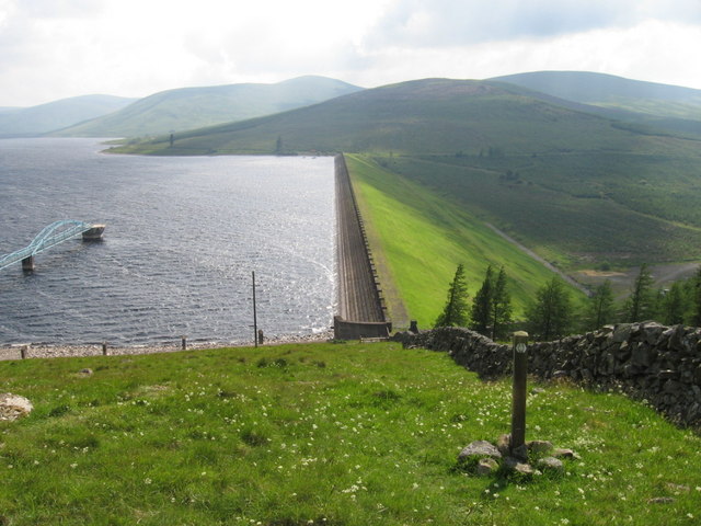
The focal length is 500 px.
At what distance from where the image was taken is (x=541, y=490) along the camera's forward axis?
10102 mm

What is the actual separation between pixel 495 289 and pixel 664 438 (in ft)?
170

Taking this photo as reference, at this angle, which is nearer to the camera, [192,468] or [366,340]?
[192,468]

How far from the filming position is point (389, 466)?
11.6m

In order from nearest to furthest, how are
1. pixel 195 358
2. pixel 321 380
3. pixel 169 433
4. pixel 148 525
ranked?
pixel 148 525 < pixel 169 433 < pixel 321 380 < pixel 195 358

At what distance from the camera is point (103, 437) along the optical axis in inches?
497

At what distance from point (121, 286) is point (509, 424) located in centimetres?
7765

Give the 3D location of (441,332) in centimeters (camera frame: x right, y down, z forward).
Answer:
(608, 462, 3353)

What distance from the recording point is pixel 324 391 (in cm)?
1784

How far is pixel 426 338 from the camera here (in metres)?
37.0

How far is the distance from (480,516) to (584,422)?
210 inches

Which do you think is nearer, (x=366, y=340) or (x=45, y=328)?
(x=366, y=340)

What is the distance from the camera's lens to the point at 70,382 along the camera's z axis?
66.3ft

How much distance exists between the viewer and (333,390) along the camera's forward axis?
1783 cm

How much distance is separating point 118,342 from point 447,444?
57.9 meters

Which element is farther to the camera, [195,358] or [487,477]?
[195,358]

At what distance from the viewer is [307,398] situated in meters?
16.6

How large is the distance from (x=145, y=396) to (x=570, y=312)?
57.8 meters

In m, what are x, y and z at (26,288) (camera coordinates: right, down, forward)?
(-50.01, 3.98, 77.94)

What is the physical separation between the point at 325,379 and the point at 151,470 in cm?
1082

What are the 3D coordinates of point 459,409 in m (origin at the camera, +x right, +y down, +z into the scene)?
(3.22, 4.32, 14.89)

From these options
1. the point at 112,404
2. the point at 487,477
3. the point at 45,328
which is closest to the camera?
the point at 487,477

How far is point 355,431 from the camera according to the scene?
44.2ft
